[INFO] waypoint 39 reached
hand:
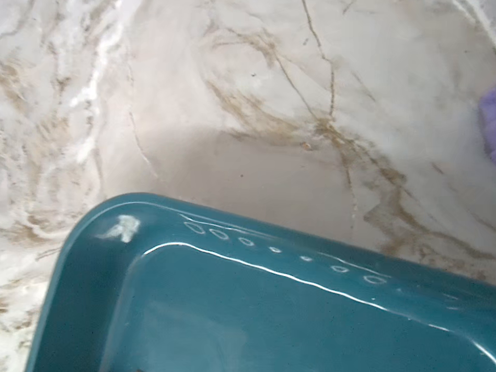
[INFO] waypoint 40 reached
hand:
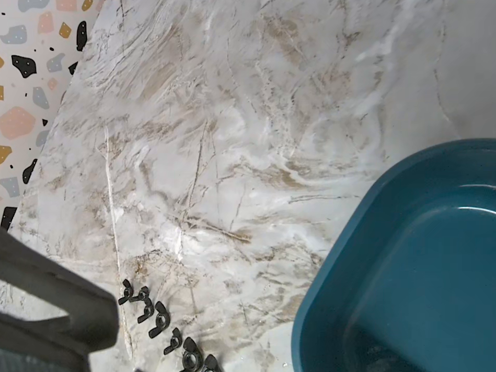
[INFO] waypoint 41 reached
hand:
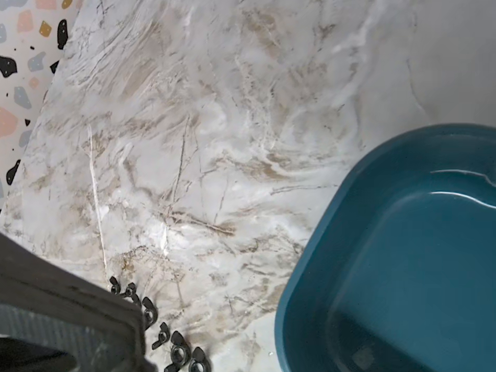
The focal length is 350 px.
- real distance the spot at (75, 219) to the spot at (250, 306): 27.5 centimetres
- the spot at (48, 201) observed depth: 47.4 centimetres
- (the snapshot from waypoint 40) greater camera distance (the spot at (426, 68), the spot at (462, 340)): the spot at (426, 68)
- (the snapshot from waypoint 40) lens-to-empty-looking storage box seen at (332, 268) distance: 22.1 centimetres
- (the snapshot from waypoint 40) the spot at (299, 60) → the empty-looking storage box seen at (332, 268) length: 20.6 centimetres
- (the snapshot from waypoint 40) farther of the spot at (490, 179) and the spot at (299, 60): the spot at (299, 60)
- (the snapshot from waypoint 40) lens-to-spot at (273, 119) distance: 35.3 centimetres
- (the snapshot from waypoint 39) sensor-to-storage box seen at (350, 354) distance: 19.9 centimetres
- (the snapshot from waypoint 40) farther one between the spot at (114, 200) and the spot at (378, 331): the spot at (114, 200)
